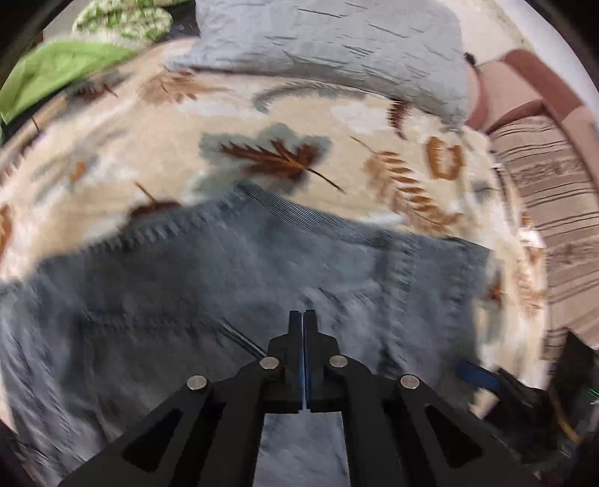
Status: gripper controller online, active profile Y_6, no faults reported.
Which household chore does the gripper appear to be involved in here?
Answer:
Handling or folding clothing
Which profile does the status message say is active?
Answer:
Y_6
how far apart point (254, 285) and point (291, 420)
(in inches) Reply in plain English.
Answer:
It comes to 3.9 in.
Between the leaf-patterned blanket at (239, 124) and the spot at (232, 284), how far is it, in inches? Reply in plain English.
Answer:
Close to 7.7 in.
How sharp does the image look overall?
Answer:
Somewhat soft and blurry
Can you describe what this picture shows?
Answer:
A black two-fingered gripper is held over a gray-blue denim garment spread on a leaf-print blanket, with a gray pillow, green fabric and striped fabric around it.
